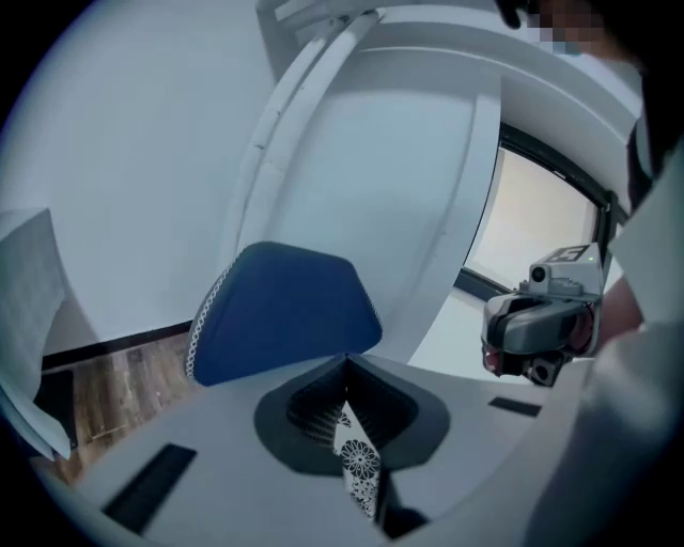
I want to know how far point (x=346, y=297) is from the camera. I need it in cm. A rough figure will do.
~41 cm
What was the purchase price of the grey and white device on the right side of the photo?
The photo cannot show that.
Which is the more distant of point (x=348, y=300) and point (x=217, y=305)?
point (x=348, y=300)
What's farther from the viewpoint: the point at (x=286, y=315) or point (x=379, y=303)?
point (x=379, y=303)
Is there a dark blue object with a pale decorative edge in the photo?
Yes, a dark blue object with a pale decorative edge is visible.
So how far away from us is point (x=327, y=280) in this picture, in cm? A rough figure will do.
~38 cm
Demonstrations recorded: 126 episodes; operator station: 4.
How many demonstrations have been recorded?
A total of 126 episodes have been recorded.
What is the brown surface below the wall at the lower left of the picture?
A wood-look floor.
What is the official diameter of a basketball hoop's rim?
The official inner diameter of a basketball rim is 18 inches, or about 46 centimetres.
